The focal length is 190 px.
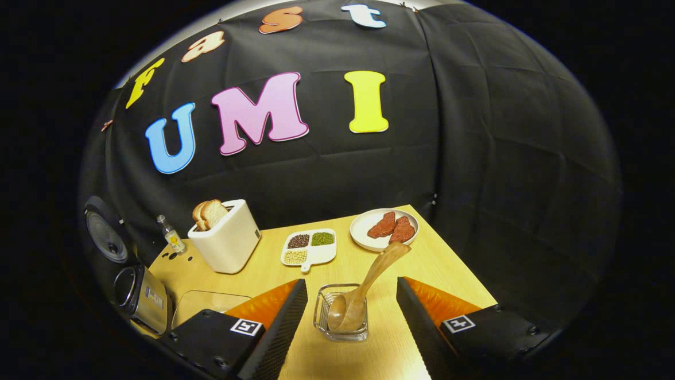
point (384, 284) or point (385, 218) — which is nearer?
point (384, 284)

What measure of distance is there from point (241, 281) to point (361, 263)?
1.080 ft

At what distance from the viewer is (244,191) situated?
2.216ft

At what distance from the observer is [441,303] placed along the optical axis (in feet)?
0.259

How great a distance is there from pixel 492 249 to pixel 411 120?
0.759 m

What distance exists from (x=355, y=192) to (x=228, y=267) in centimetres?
57.3

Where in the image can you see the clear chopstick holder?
(340, 328)

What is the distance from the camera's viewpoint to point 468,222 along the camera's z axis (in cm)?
69.9

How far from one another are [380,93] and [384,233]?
0.602m

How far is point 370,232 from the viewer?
0.507 meters

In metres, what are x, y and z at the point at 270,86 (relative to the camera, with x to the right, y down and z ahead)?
(-0.257, -0.440, 0.557)

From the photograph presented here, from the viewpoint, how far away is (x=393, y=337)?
20.2 cm

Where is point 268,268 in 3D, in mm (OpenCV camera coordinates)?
(-191, 237, 433)

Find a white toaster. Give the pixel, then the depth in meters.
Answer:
(225, 243), 0.397 meters

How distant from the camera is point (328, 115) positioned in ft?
2.111

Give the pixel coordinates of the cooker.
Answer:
(136, 291)

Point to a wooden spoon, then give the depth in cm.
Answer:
[366, 280], 21.8 cm

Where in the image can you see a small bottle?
(170,237)

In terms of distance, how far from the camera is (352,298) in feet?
0.712

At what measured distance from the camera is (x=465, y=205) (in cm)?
70.2

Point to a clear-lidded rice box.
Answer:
(202,303)

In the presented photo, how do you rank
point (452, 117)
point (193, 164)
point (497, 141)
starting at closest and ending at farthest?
point (497, 141), point (193, 164), point (452, 117)

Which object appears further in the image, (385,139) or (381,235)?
(385,139)
